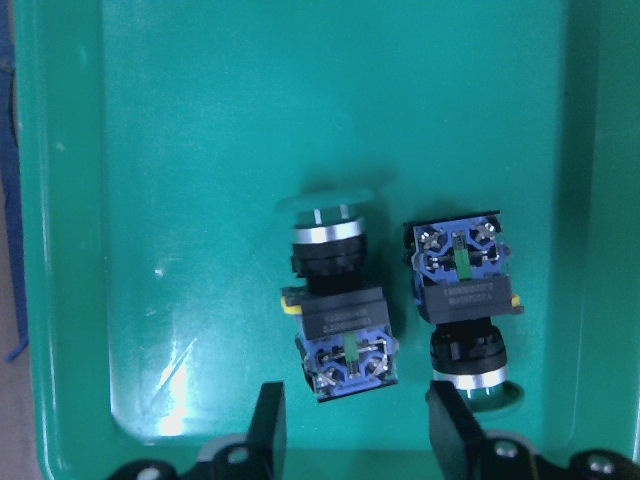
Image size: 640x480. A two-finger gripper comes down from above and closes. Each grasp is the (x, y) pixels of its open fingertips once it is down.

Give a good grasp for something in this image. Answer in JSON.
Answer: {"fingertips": [[432, 200], [468, 406]]}

